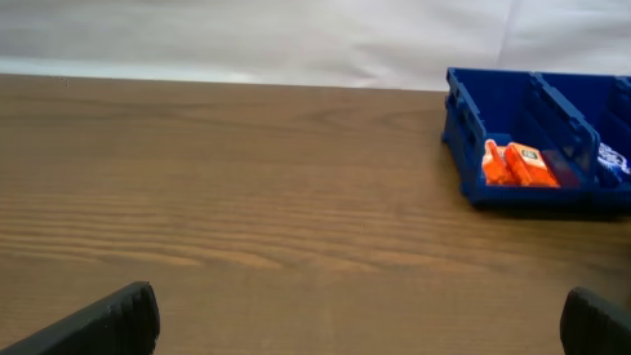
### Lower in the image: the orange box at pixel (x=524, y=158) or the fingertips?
the fingertips

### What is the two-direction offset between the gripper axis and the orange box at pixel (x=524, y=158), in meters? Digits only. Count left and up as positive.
-0.144, -0.101

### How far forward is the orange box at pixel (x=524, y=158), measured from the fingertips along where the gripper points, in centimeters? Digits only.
28.8

